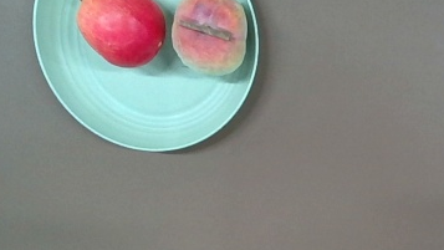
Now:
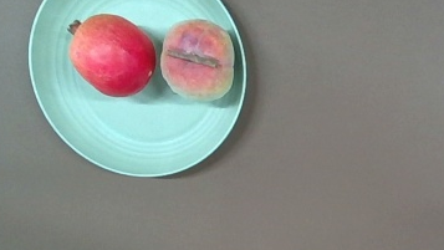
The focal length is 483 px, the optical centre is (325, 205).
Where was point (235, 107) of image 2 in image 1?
[246, 83]
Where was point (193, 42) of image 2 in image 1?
[206, 14]
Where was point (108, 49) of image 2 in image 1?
[118, 16]
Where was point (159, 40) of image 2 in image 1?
[170, 10]
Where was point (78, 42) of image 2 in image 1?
[87, 8]
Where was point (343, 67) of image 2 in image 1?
[357, 46]
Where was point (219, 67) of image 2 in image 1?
[232, 40]
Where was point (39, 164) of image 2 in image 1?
[40, 134]
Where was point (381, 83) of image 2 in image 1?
[394, 65]
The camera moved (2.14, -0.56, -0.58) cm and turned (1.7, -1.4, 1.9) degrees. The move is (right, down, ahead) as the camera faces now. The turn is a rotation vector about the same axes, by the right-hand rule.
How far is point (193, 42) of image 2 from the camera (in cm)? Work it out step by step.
Match in image 1: (206, 14)
Lens distortion: small
With the camera's turn undone = (206, 14) rotated by (-1.7, 1.4, -1.9) degrees = (214, 35)
Shift in x = 214 - 193 = 21 px
Pixels from centre = 214 - 325 = -111 px
Depth = (focal length * move right - pixels from centre * move ahead) / shift = (483 * 2.14 - (-111) * (-0.58)) / 21 = (1033.62 - 64.38) / 21 = 969.24 / 21 = 46.2 cm
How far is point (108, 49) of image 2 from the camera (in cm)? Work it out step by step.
Match in image 1: (118, 16)
Lens distortion: small
With the camera's turn undone = (118, 16) rotated by (-1.7, 1.4, -1.9) degrees = (128, 41)
Shift in x = 128 - 108 = 20 px
Pixels from centre = 128 - 325 = -197 px
Depth = (focal length * move right - pixels from centre * move ahead) / shift = (483 * 2.14 - (-197) * (-0.58)) / 20 = (1033.62 - 114.26) / 20 = 919.36 / 20 = 46.0 cm
